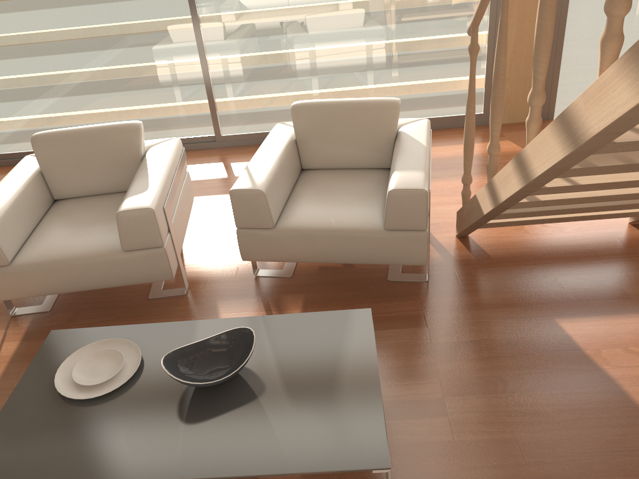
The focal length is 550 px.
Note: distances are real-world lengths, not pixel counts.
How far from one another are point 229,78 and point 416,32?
1437 millimetres

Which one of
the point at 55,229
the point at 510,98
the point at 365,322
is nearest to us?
the point at 365,322

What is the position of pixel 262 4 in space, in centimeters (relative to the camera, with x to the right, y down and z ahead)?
(-41, -168, 396)

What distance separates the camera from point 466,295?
102 inches

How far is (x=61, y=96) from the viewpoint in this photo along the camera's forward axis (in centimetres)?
434

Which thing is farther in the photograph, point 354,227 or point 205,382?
point 354,227

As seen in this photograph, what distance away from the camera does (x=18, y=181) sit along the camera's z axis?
2.79 m

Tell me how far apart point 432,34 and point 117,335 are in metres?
3.14

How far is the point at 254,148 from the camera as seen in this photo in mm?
4452

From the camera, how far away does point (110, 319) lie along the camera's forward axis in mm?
2698

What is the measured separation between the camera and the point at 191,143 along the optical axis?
14.9 ft

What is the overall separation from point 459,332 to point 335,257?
2.11ft

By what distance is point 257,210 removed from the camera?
2.50 meters

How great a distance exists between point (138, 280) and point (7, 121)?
275 centimetres

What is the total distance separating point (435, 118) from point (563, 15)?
114cm

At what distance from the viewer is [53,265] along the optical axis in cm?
250

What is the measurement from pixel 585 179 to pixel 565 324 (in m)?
0.68

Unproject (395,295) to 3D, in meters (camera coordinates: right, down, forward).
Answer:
(0.36, 0.27, 2.65)

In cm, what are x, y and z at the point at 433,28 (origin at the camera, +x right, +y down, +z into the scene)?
(83, -154, 404)

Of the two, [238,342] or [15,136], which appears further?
[15,136]

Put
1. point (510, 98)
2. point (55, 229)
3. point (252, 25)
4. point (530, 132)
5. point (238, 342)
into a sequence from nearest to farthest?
point (530, 132) → point (238, 342) → point (55, 229) → point (252, 25) → point (510, 98)

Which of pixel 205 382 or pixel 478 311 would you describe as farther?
pixel 478 311

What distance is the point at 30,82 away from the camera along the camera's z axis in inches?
169
